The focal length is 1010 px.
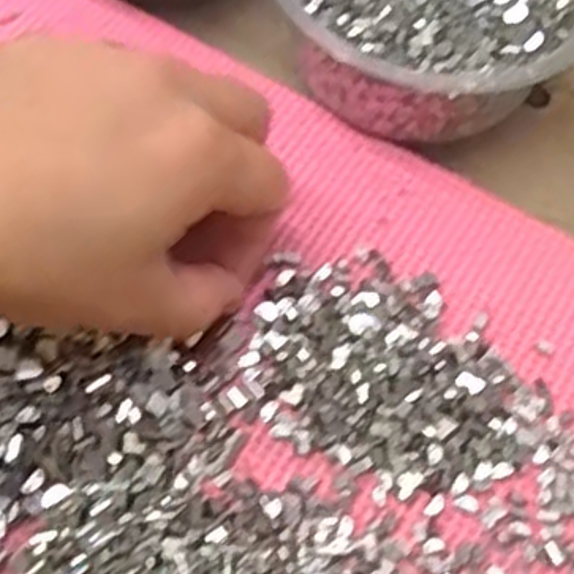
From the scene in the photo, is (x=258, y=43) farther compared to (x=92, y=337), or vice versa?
(x=258, y=43)

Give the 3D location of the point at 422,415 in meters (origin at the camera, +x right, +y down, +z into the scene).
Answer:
(0.040, 0.038, 0.303)

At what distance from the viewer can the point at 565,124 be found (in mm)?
388

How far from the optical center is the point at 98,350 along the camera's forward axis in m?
0.293

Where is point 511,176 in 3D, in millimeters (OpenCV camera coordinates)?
(82, -41, 375)

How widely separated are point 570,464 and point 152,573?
12.7 cm

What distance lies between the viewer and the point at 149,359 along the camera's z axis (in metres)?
0.298

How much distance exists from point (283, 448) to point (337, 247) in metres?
0.072

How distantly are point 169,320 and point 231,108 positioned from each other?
0.202 ft

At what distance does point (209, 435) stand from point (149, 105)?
0.327 ft

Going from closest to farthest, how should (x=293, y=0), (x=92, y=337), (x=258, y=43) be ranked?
(x=92, y=337), (x=293, y=0), (x=258, y=43)

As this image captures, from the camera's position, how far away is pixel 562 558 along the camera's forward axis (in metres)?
0.290

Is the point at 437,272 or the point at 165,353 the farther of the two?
the point at 437,272

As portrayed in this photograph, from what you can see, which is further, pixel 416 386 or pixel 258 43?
pixel 258 43

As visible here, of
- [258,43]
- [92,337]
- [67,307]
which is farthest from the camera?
[258,43]

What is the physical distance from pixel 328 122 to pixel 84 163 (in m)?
0.136

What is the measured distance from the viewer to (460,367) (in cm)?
31.2

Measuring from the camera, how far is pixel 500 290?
13.15 inches

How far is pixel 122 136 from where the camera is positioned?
25.0 cm

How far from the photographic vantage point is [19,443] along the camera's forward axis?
28.4 centimetres

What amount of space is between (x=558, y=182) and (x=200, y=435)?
17.0 cm

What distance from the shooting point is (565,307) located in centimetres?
33.4

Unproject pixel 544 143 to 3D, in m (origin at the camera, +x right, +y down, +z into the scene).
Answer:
(0.096, -0.054, 0.383)
